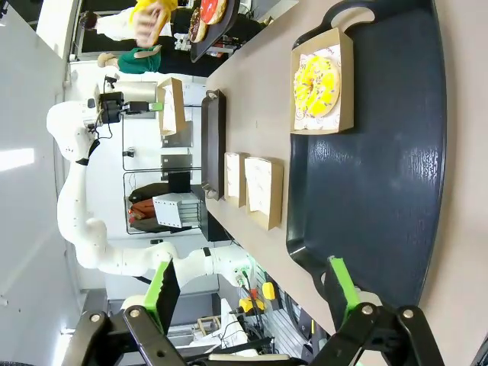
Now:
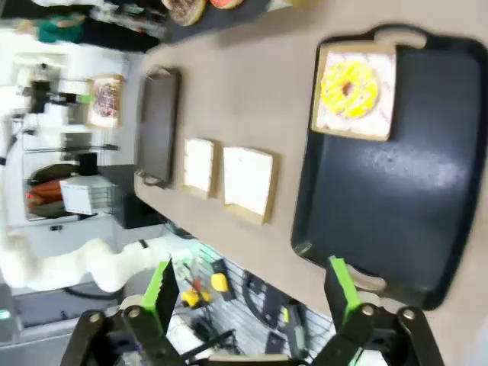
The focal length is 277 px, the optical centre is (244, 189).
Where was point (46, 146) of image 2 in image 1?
[145, 167]
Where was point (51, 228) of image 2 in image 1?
[151, 241]
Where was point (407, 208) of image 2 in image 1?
[377, 206]
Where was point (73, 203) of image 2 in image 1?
[164, 217]
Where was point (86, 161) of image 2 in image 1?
[178, 179]
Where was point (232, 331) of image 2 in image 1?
[271, 338]
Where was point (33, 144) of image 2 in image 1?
[132, 165]
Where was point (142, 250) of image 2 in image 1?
[204, 257]
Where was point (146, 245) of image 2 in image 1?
[209, 253]
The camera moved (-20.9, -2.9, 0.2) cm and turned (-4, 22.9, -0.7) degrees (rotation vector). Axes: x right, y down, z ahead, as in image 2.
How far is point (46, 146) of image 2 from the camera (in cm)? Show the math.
In image 1: (145, 167)
Lens distortion: too large to triangulate
Depth ~ 315.2 cm
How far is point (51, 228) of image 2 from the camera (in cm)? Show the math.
In image 1: (151, 241)
Lens distortion: too large to triangulate
Depth ~ 340.1 cm
